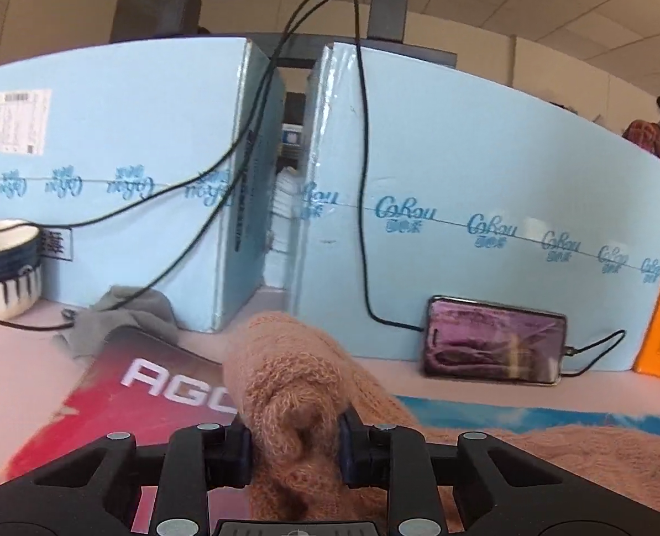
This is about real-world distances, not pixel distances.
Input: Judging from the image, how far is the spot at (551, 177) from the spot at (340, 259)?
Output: 8.9 inches
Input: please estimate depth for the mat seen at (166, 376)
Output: 10.9 inches
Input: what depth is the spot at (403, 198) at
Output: 13.6 inches
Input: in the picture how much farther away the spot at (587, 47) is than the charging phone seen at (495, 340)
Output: 102.9 inches
